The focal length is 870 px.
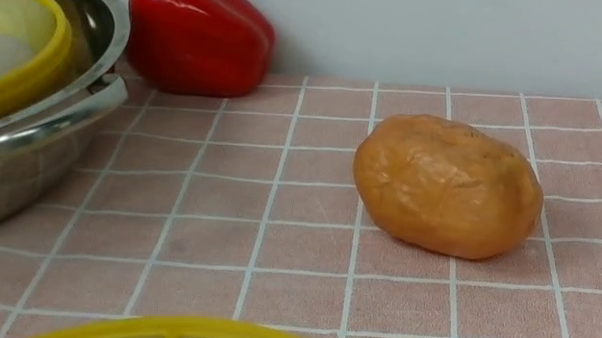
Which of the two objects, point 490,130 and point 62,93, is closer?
point 62,93

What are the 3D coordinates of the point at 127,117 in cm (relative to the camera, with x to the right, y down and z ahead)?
(-9.9, -2.9, 50.7)

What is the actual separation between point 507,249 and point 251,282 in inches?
4.39

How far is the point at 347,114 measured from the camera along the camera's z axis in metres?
0.510

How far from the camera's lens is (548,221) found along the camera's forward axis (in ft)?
1.370

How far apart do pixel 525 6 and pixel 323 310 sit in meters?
0.254

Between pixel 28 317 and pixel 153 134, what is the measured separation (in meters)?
0.155

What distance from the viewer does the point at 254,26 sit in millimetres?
516

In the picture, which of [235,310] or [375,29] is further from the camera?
[375,29]

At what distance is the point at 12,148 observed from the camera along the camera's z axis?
35.2 centimetres

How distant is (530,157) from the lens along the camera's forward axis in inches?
18.51

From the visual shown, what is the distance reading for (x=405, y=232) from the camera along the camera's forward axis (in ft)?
1.262

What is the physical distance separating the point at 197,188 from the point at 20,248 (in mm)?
89

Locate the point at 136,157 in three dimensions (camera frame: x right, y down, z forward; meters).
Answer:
(-0.087, -0.006, 0.468)

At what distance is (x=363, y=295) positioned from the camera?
1.211ft

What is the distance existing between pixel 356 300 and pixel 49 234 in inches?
5.81

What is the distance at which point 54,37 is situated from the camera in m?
0.427

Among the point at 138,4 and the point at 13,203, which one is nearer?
the point at 13,203

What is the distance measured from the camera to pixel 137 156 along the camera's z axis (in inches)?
18.44

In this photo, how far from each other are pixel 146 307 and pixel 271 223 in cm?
7.9

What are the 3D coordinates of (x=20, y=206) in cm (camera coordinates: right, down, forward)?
(-13.2, 1.8, 42.1)
